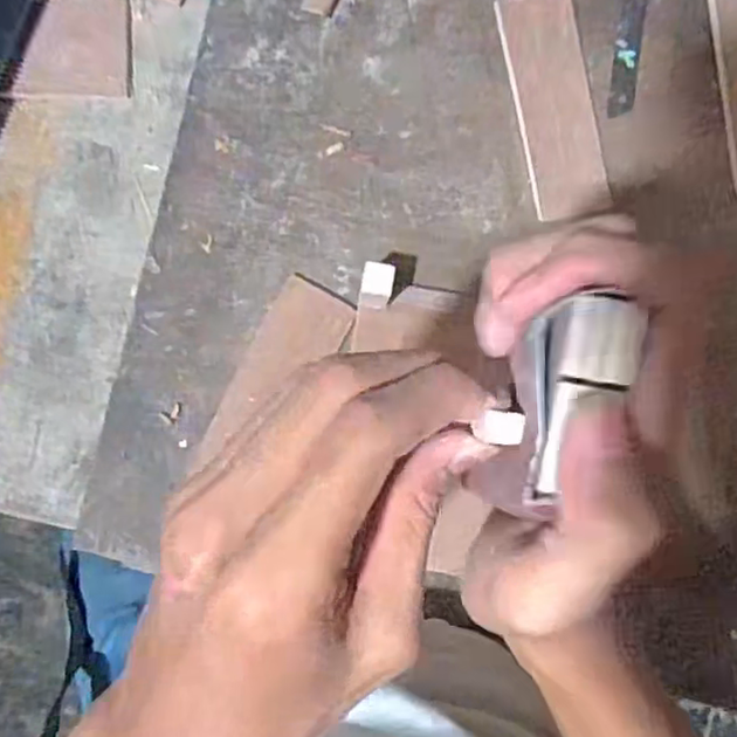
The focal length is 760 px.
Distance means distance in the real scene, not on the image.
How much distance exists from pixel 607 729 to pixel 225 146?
1.369ft

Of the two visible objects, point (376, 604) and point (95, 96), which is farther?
point (95, 96)

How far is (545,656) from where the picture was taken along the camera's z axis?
9.57 inches

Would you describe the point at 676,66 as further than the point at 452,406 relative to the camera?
Yes

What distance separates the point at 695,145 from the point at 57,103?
0.436 meters

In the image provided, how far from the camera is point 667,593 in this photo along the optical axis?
20.12 inches

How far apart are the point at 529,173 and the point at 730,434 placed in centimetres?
22.8

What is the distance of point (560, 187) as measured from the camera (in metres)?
0.520

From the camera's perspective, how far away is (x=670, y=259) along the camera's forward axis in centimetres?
52.0

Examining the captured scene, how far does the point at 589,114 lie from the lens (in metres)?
0.530

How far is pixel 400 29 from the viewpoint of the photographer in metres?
0.532

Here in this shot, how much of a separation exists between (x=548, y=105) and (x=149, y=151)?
279 millimetres

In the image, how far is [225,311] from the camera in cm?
51.2

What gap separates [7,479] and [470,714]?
37.4cm

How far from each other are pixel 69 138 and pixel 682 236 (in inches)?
16.83

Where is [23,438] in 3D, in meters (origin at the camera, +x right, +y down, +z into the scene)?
(-0.244, 0.052, 0.549)

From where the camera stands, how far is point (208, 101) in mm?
519

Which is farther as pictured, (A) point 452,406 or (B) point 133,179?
(B) point 133,179

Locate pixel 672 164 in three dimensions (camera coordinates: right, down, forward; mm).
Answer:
(205, -135, 525)

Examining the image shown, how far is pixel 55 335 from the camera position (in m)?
0.557

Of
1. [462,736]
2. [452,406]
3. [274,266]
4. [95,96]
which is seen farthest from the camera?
[95,96]

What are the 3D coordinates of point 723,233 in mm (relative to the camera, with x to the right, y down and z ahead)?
(243, -90, 523)

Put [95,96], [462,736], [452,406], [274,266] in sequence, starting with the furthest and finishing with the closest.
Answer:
1. [95,96]
2. [274,266]
3. [462,736]
4. [452,406]
